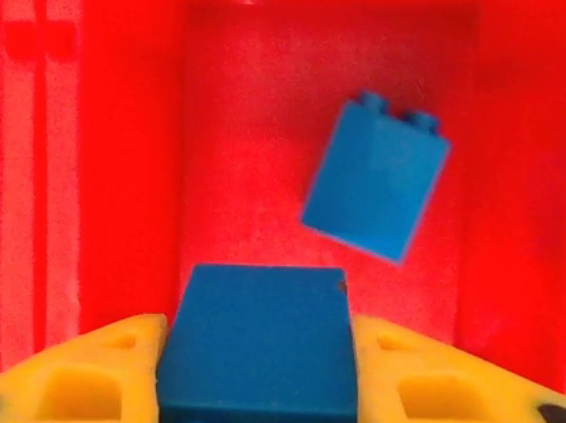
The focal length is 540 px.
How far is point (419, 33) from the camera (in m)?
0.178
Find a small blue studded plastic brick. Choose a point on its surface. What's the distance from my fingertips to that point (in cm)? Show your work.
Where the fingertips would meet: at (267, 345), depth ≈ 9.3 cm
Small blue studded plastic brick: at (256, 354), depth ≈ 7.2 cm
Forward = object depth - fingertip depth = 7.2 - 9.3 = -2.1 cm
Right of the fingertips ≈ -0.2 cm
Down from the fingertips ≈ -0.7 cm
Total distance = sqrt(forward^2 + right^2 + down^2) = sqrt((-2.1)^2 + (-0.2)^2 + (-0.7)^2) = 2.2 cm
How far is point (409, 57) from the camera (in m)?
0.179
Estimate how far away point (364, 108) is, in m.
0.150
